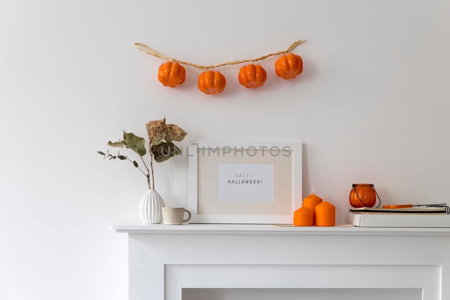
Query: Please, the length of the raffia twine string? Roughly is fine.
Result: 0.6 meters.
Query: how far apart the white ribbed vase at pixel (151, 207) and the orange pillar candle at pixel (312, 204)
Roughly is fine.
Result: 0.6 meters.
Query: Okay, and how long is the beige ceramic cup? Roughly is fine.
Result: 0.1 meters.
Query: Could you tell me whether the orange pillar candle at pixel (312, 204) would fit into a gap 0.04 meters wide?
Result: No.
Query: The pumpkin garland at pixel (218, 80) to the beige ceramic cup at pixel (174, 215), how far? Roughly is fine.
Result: 0.5 meters.
